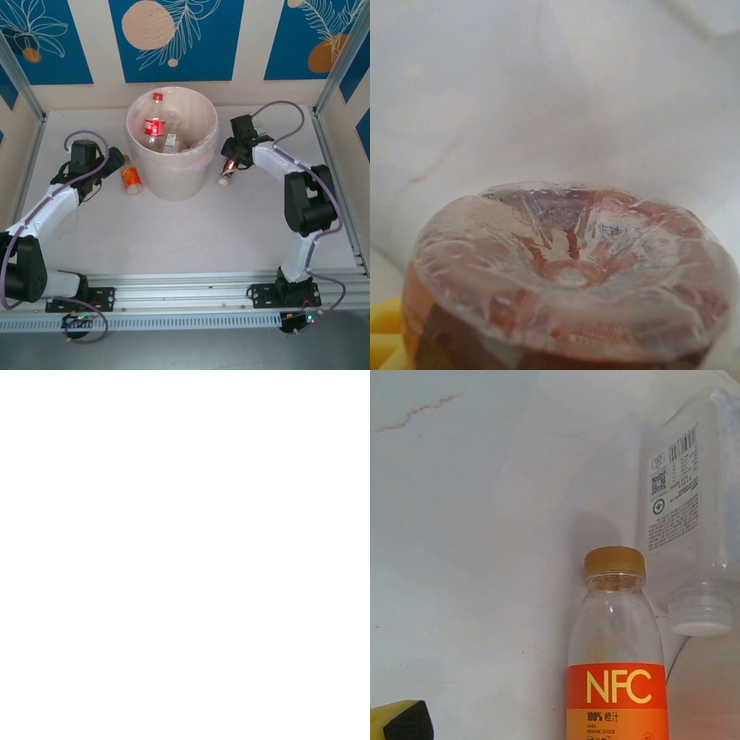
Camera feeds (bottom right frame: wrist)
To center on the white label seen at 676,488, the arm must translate right.
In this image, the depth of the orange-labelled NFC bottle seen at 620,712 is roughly 7.3 in.
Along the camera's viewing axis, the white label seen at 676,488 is 10.0 in out.
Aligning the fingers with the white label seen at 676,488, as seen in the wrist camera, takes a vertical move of 0.9 in up.
